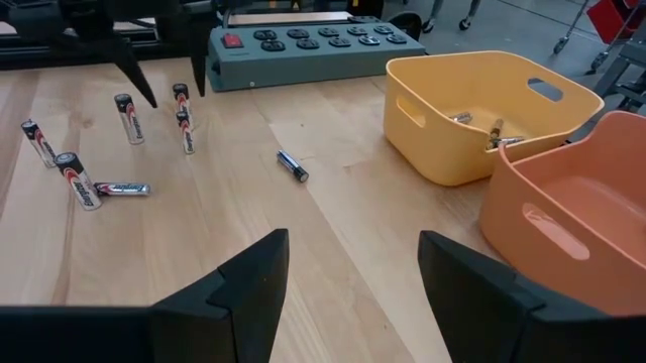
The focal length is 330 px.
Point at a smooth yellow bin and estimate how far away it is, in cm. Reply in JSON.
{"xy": [440, 86], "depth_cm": 39.6}
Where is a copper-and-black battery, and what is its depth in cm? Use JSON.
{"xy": [122, 99], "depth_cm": 29.2}
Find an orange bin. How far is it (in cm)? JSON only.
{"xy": [563, 211], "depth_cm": 19.6}
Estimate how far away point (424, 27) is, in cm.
324.3
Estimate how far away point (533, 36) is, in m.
3.43
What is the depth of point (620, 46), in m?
2.87
